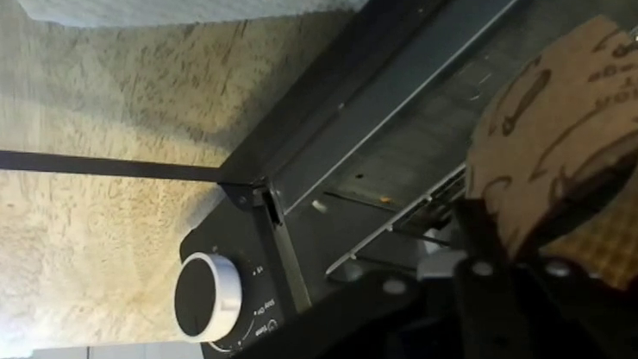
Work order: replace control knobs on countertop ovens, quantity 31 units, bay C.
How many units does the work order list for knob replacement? The work order lists 31 units.
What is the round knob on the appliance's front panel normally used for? It is turned to adjust a setting on the appliance, such as the time or heat.
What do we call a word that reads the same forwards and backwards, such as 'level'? A word that reads the same in both directions is called a palindrome.
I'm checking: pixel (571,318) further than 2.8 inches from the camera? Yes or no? yes
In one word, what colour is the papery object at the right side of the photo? Brown
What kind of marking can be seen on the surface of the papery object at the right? It has dark printed lettering and curved line drawings on it.
